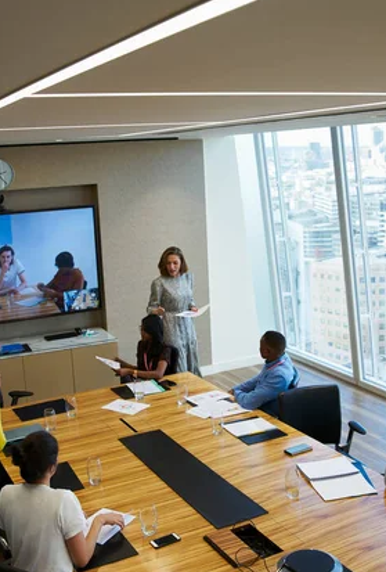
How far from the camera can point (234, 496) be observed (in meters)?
3.66

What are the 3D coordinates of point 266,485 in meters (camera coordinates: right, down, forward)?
(0.38, 1.04, 3.76)

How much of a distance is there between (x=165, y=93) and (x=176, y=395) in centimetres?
314

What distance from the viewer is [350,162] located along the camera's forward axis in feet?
25.4

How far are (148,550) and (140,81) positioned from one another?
83.5 inches

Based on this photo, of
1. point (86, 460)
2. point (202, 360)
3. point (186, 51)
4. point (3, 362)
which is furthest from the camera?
point (202, 360)

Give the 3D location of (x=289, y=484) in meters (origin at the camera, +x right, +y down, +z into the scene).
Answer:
(0.48, 0.98, 3.57)

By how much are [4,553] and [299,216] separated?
18.0ft

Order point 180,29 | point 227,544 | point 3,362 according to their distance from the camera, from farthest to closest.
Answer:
point 3,362 > point 227,544 > point 180,29

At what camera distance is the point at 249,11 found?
1120mm

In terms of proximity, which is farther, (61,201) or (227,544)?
(61,201)

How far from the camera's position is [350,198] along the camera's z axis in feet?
25.8

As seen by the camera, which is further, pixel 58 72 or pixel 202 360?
pixel 202 360

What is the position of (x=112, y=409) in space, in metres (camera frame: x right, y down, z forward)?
(-0.57, 0.87, 5.08)

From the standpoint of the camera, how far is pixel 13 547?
3214 millimetres

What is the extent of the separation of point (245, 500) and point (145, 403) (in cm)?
168

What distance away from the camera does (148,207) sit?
7.80m

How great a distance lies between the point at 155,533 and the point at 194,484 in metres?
0.52

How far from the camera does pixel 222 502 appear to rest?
3.61 metres

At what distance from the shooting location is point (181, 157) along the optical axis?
7.90m

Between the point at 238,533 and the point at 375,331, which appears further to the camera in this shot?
the point at 375,331

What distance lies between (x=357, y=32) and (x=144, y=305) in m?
6.58

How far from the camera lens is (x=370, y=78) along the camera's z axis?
2487mm
